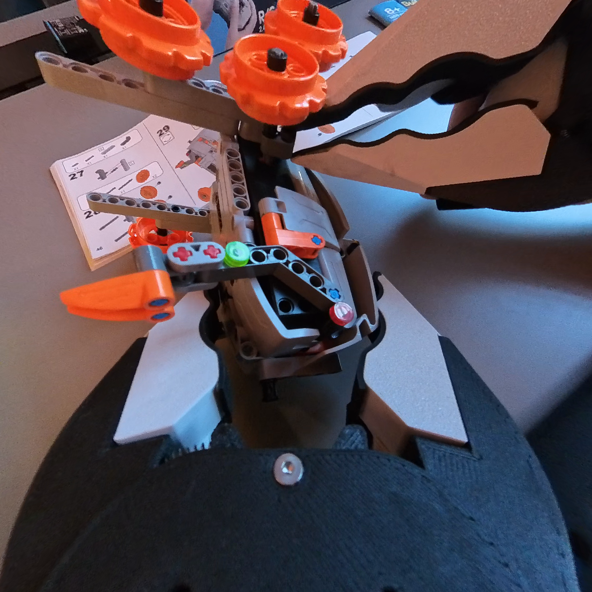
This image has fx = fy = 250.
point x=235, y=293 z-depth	3.7 inches
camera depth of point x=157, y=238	5.9 inches
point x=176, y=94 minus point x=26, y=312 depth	-2.9 inches
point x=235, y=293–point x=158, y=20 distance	3.4 inches
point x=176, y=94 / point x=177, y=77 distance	0.4 inches
